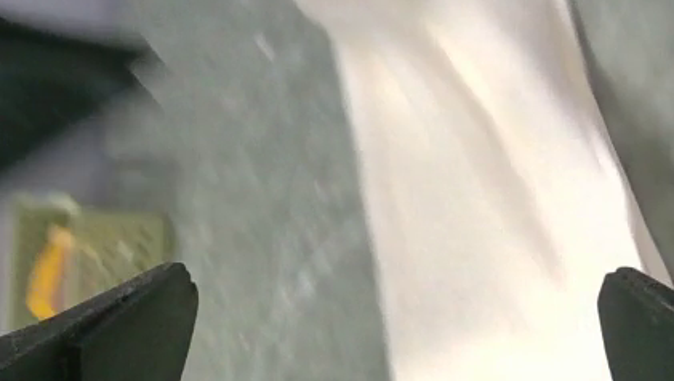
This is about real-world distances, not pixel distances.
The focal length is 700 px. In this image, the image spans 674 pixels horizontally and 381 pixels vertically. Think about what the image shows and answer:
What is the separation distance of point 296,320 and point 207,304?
0.131 meters

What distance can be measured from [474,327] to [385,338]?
0.321 ft

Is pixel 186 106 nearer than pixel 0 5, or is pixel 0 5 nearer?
pixel 186 106

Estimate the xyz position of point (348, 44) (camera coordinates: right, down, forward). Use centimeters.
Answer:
(0.8, -9.4, 45.0)

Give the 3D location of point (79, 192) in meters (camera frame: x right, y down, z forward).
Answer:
(-0.280, 0.003, 0.802)

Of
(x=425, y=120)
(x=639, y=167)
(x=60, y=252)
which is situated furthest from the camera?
(x=60, y=252)

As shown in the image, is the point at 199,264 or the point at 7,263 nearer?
the point at 199,264

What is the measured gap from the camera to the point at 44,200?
2.203 ft

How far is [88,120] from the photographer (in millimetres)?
285

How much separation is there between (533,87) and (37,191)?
2.007 ft

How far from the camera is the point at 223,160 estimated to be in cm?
57.7

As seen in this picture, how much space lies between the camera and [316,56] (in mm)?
481

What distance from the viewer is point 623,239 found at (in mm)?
276

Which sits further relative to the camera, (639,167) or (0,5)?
(0,5)

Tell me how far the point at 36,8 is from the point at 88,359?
761 millimetres

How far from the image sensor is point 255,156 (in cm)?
53.9

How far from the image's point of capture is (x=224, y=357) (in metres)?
0.558

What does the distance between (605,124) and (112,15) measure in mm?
642

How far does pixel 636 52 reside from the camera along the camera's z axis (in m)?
0.287

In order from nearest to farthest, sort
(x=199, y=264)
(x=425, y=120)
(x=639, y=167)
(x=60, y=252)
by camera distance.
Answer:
(x=639, y=167)
(x=425, y=120)
(x=199, y=264)
(x=60, y=252)

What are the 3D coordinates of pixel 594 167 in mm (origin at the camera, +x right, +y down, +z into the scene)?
(114, -10, 295)

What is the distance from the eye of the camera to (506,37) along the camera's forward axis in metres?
0.342
